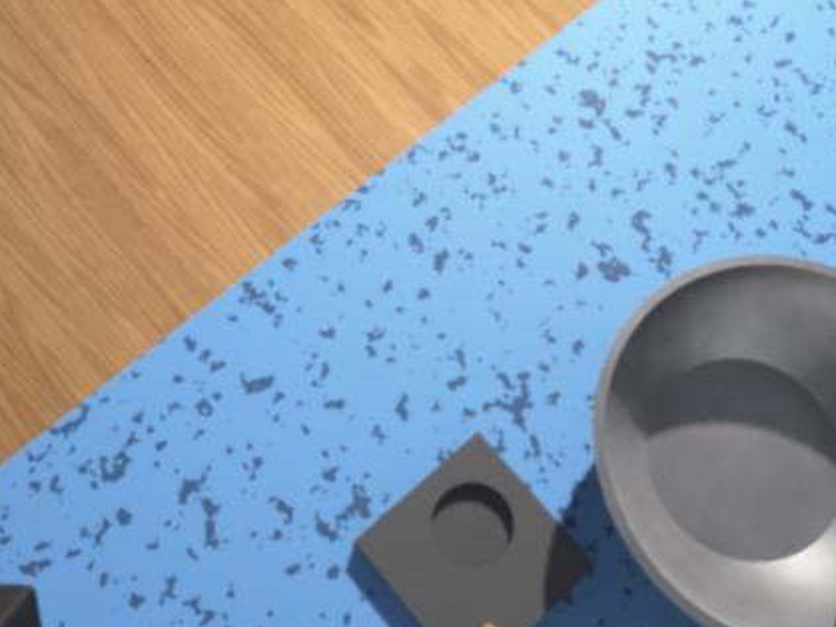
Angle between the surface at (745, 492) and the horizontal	0°
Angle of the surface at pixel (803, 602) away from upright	39°
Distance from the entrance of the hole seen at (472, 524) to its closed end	0.6 centimeters
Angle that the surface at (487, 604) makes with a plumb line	90°
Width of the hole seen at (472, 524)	3.7 centimeters
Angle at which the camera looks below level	72°
